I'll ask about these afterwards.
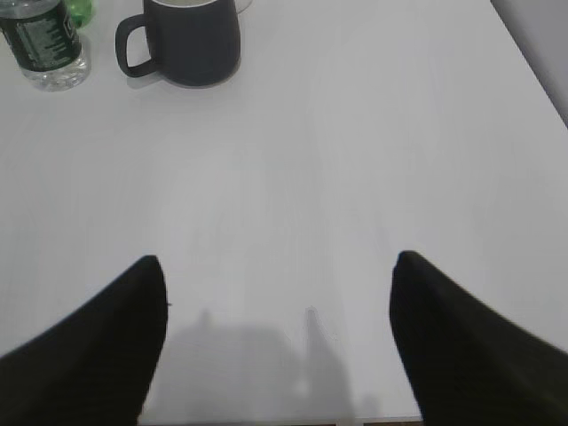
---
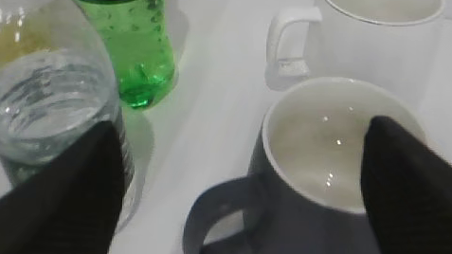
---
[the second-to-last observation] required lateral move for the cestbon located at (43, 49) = left
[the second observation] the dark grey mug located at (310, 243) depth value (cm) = 19.7
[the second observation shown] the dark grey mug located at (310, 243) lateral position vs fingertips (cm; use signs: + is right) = 2.8
